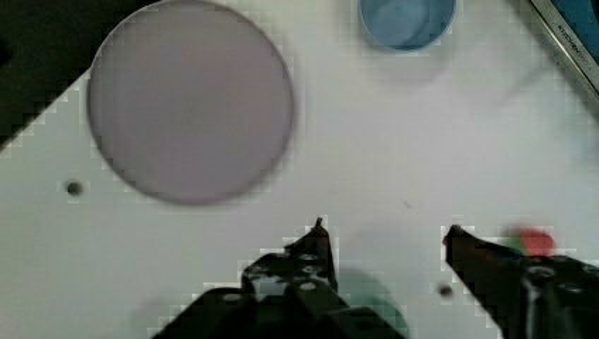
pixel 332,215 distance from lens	54.3 centimeters
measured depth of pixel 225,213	53.9 centimeters
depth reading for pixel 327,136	54.5 centimeters
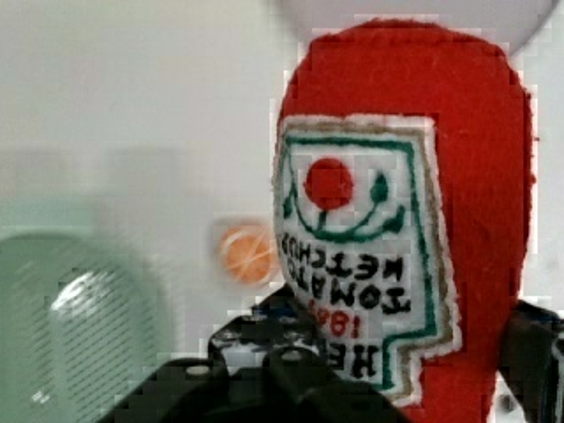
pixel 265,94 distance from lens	43.1 centimeters
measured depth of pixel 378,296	12.4 centimeters
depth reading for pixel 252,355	11.1 centimeters
